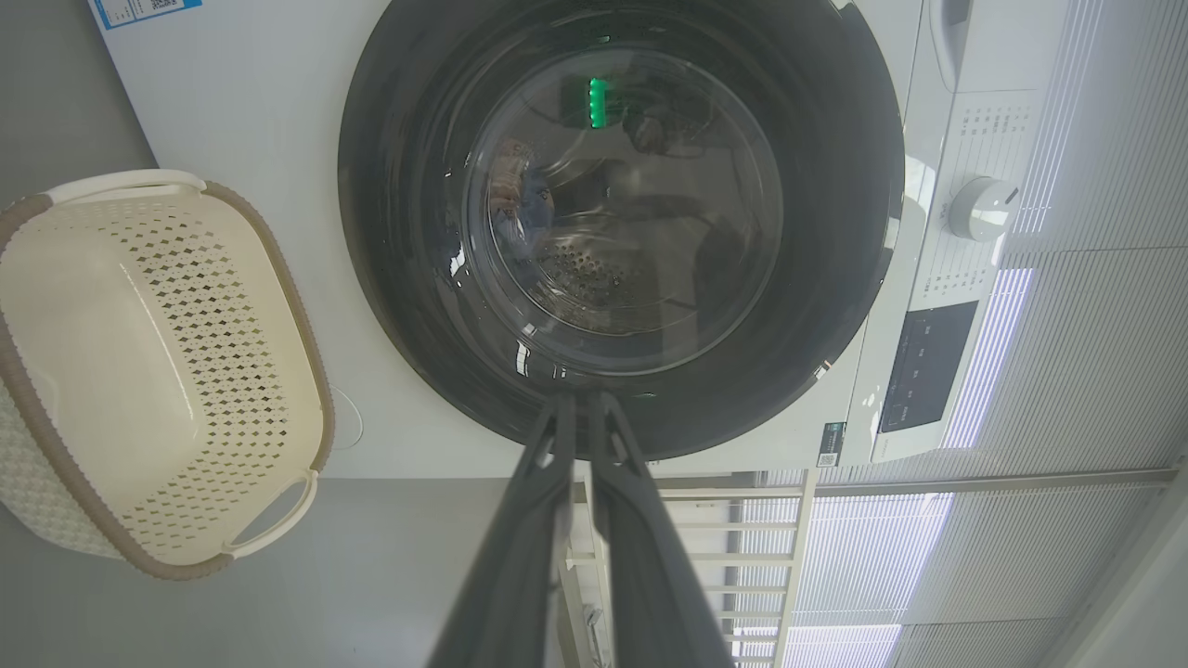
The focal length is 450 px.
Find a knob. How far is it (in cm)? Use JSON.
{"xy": [984, 207], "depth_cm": 38.4}
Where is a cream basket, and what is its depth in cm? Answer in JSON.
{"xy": [167, 416], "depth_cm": 44.5}
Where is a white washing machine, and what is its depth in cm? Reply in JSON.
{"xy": [550, 123], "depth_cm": 39.2}
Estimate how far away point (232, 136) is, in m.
0.402
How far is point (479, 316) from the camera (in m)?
0.463
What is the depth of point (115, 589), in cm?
38.4
